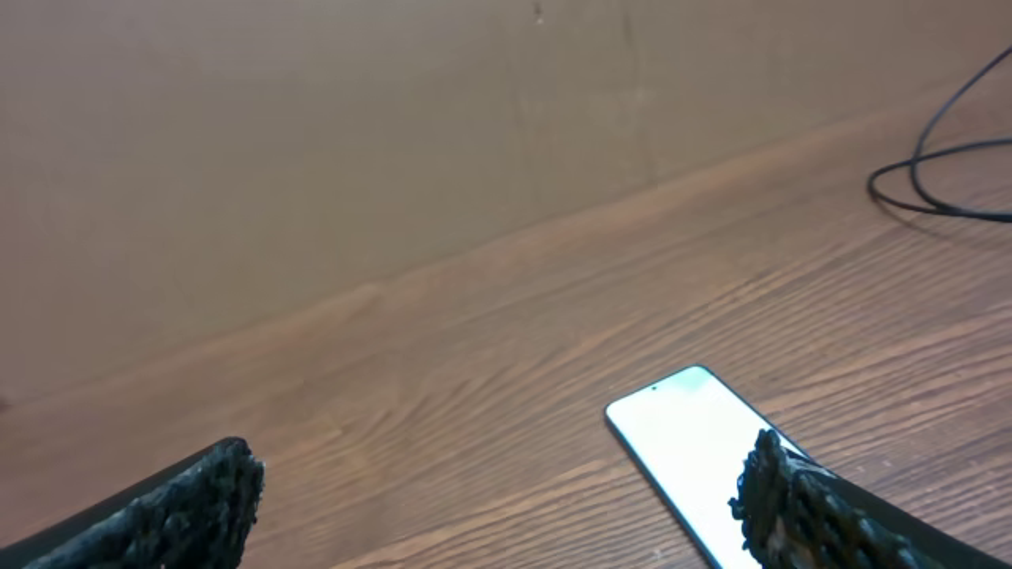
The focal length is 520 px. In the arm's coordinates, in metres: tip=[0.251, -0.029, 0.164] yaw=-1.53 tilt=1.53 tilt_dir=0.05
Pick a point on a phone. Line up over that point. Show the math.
Phone: at (687, 425)
Going straight down, the gripper lands: below the picture
Error right in the picture ≈ 0.067 m
Error up in the picture ≈ 0.154 m
Picture right, in the arm's axes = (cos(yaw), sin(yaw)) = (cos(-1.53), sin(-1.53)) = (0.041, -0.999)
Picture up, in the arm's axes = (-sin(yaw), cos(yaw)) = (0.999, 0.041)
Move = error right × picture right + error up × picture up = 0.067 × (0.041, -0.999) + 0.154 × (0.999, 0.041) = (0.157, -0.061) m
Goal = tip + move = (0.251, -0.029) + (0.157, -0.061) = (0.408, -0.090) m
Length of the move = √(0.157² + (-0.061)²) = 0.168 m
Already lined up (within 0.02 m)? 0.168 ≥ 0.02, so no
